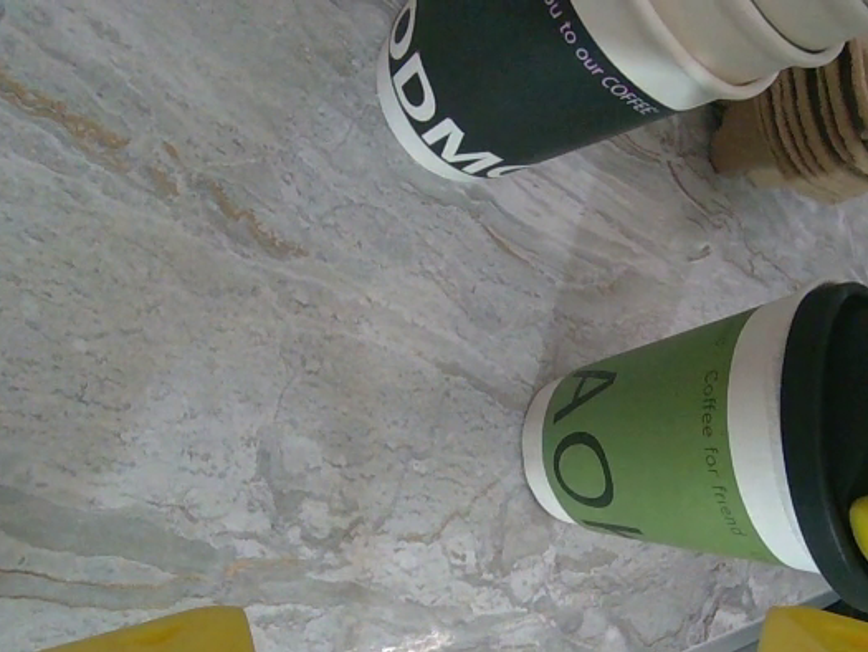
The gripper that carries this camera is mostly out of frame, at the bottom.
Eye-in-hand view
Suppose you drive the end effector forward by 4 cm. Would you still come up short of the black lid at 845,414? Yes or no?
yes
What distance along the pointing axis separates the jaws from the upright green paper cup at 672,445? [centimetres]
9.4
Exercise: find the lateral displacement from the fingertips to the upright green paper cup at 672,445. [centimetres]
4.8 right
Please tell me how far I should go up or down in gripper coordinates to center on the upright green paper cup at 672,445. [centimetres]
2.1 down
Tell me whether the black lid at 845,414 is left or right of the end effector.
right
